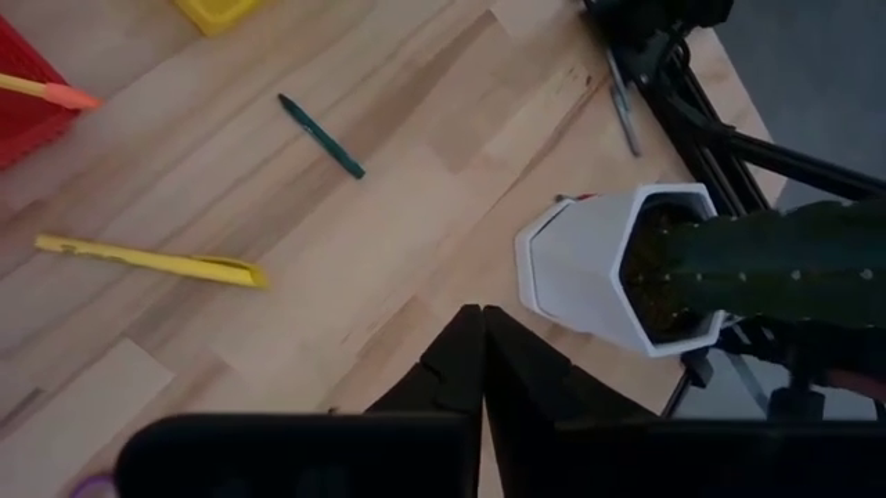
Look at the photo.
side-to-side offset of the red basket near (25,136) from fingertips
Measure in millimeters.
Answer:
About 236 millimeters left, I think.
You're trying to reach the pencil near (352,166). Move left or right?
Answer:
Left, as far as I can tell.
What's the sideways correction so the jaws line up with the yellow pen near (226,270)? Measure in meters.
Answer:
0.167 meters left, roughly.
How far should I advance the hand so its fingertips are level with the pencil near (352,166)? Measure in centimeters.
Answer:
27.3 centimeters or so.
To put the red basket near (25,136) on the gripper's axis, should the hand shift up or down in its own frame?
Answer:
Go up.
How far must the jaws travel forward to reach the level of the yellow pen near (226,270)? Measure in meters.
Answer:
It's 0.196 meters.
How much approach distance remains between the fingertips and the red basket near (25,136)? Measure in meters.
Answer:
Roughly 0.148 meters.
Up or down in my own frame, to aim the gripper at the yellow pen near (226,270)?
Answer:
The gripper should go down.
